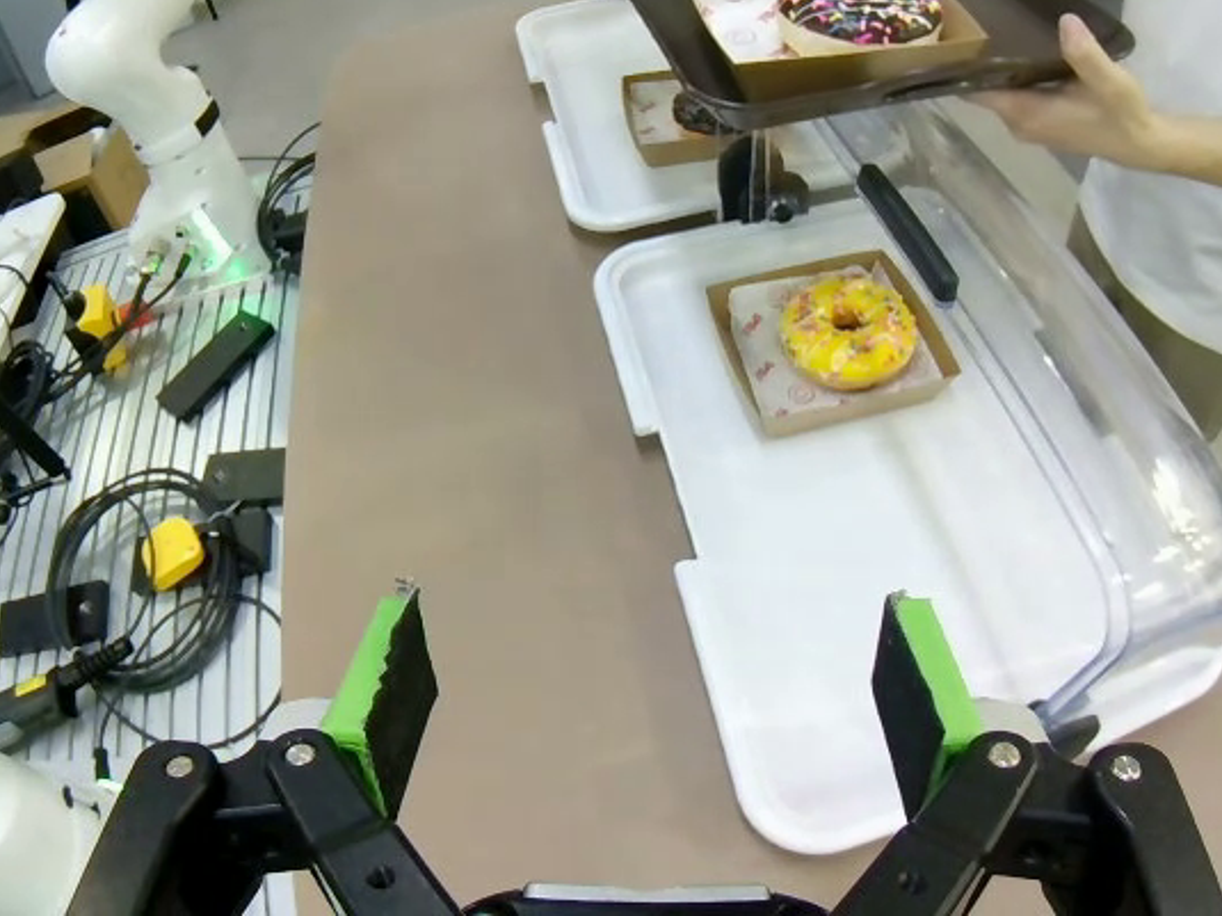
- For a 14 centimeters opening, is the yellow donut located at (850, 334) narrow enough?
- Yep
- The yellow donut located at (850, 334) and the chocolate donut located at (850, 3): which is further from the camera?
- The yellow donut
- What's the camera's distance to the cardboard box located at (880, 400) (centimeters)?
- About 53.0 centimeters
